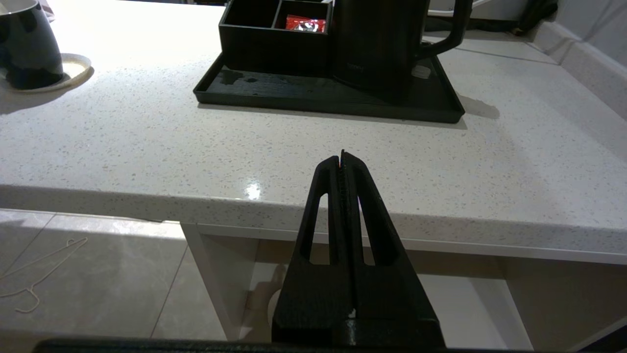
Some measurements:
the point at [98, 26]/the point at [218, 164] farther from lens = point at [98, 26]
nearer item, the point at [570, 238] vs the point at [506, 306] = point at [570, 238]
camera range to the point at [605, 128] (centimeters) = 39.1
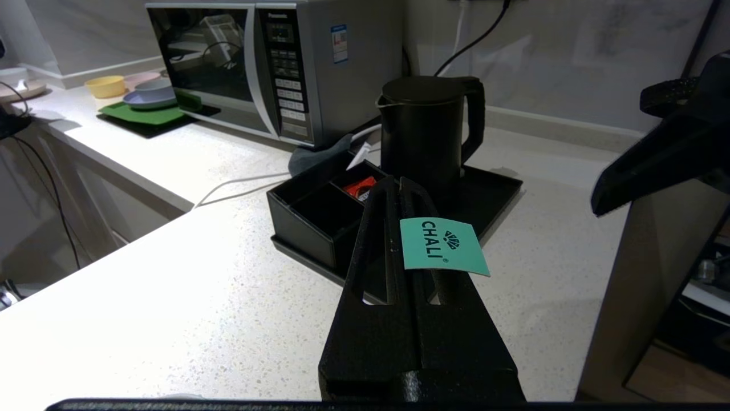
the point at [218, 48]/the point at [92, 293] farther from lens = point at [218, 48]
nearer item, the point at [70, 108] vs the point at [126, 343] = point at [126, 343]
camera range to the point at [238, 356] (centimeters) = 39.0
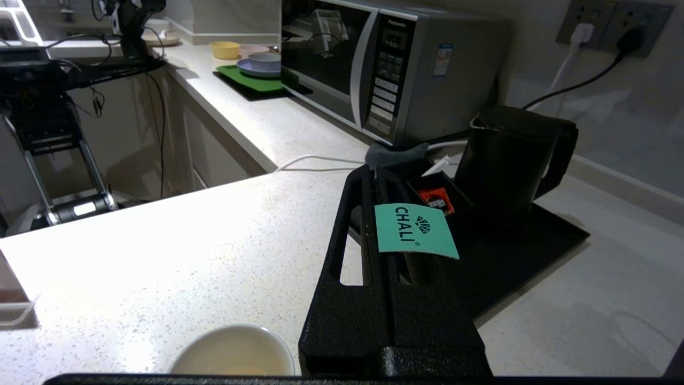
the point at [536, 225]/the point at [254, 23] farther from lens = point at [254, 23]
nearer item, the point at [241, 207] vs the point at [303, 134] = point at [241, 207]
camera range to the point at [269, 285] (centimeters) = 43.6
